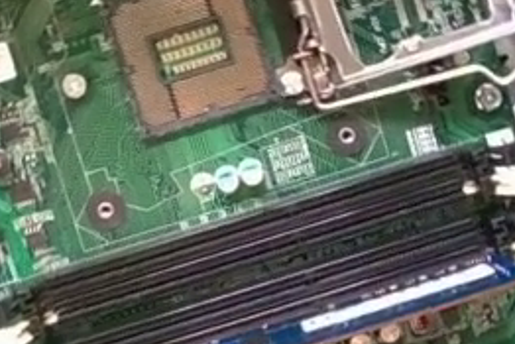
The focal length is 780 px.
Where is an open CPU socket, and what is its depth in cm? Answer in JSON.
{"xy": [193, 50], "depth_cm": 22.9}
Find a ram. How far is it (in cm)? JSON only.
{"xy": [313, 321], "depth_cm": 21.2}
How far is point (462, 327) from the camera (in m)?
0.235
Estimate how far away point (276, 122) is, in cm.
23.1
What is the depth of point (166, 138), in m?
0.231
